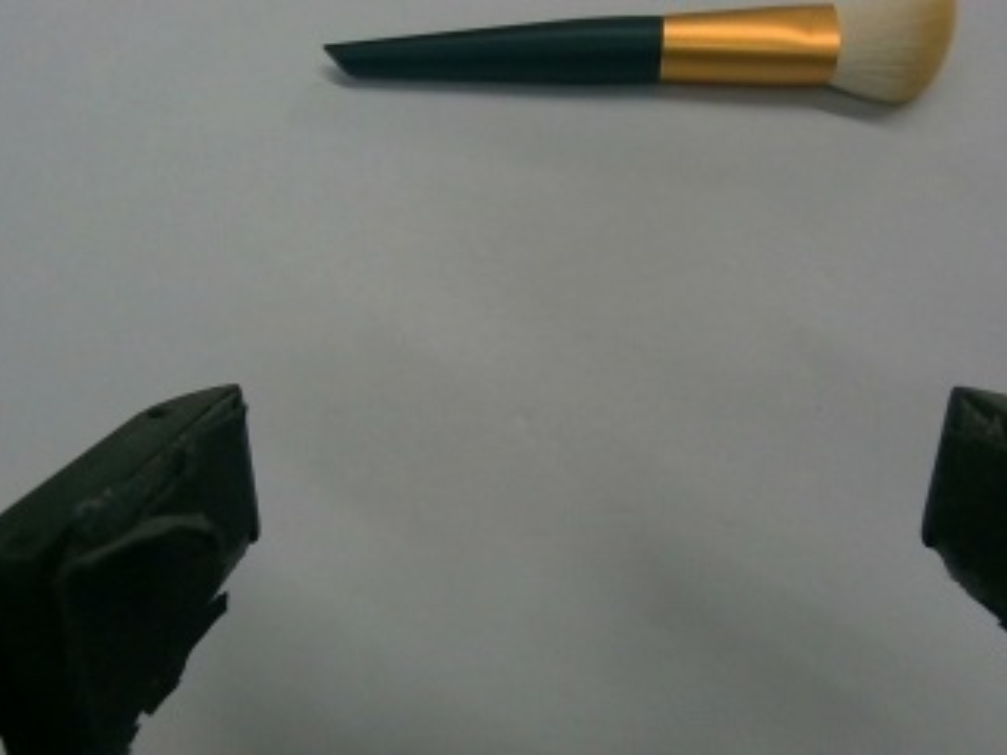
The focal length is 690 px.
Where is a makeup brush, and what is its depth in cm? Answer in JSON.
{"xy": [863, 48], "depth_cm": 17.8}
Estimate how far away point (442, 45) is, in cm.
19.5
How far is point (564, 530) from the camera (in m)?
0.150
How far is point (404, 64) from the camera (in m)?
0.199
